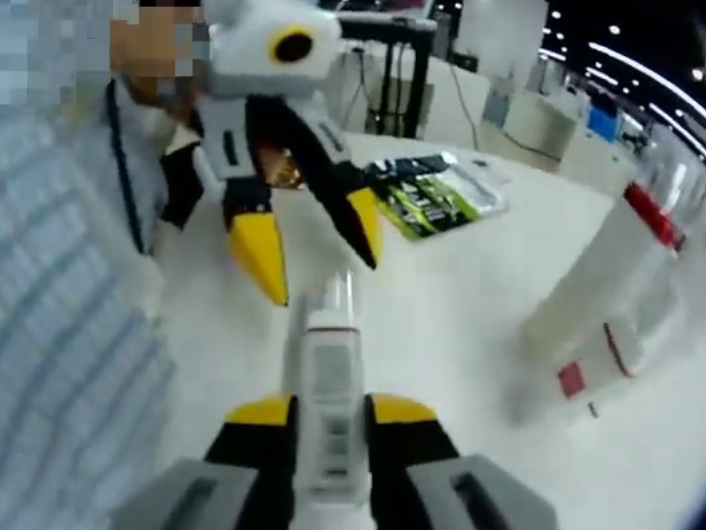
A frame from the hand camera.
Prompt: From this vantage point, how far off is the spot at pixel [407, 299]?
A) 188 mm
B) 87 mm
Response: A

Prompt: How far is the spot at pixel [225, 372] from me, looking through this camera?
A) 138 mm
B) 76 mm
Response: A

Prompt: Say the depth of the spot at pixel [231, 71].
A) 119 mm
B) 54 mm
Response: A

Prompt: Pick the nearer of the spot at pixel [387, 262] and the spot at pixel [222, 388].
A) the spot at pixel [387, 262]
B) the spot at pixel [222, 388]
Response: B

